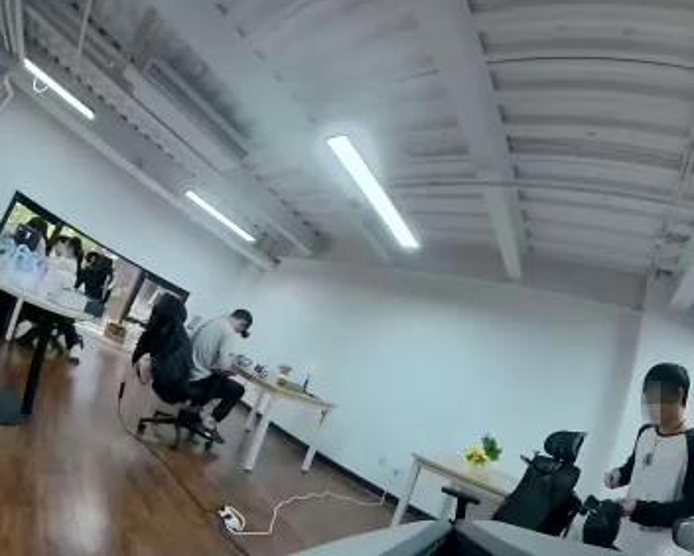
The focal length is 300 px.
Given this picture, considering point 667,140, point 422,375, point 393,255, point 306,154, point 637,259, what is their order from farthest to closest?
point 393,255 > point 306,154 > point 422,375 > point 637,259 > point 667,140

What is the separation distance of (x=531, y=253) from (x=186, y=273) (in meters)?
5.358

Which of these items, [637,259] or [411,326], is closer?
[637,259]

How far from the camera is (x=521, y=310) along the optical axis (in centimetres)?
256.5

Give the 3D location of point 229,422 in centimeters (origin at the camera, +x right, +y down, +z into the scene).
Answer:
(-149.1, 161.5, 341.1)

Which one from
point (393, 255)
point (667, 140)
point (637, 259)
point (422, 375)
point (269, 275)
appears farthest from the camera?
point (269, 275)

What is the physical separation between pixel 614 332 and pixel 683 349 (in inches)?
24.95

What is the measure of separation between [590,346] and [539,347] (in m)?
0.479

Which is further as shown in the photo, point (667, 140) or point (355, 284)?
point (355, 284)

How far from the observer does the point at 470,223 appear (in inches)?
115.73

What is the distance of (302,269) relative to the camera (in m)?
5.160

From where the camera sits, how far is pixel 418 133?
7.711 feet

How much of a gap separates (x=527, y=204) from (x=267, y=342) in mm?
4091

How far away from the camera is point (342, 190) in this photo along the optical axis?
344.2cm

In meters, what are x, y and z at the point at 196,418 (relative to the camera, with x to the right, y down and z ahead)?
(-1.412, 1.142, 2.524)

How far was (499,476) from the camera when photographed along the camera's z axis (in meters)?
1.560

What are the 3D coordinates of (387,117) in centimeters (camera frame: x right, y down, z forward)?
(25.1, -128.4, 239.2)

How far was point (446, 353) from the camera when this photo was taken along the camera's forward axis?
2858mm

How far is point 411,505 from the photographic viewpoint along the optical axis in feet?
7.486

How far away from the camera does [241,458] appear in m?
2.474

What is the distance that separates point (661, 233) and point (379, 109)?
2.379 m

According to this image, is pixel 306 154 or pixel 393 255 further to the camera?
pixel 393 255

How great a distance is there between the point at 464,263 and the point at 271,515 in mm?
2976
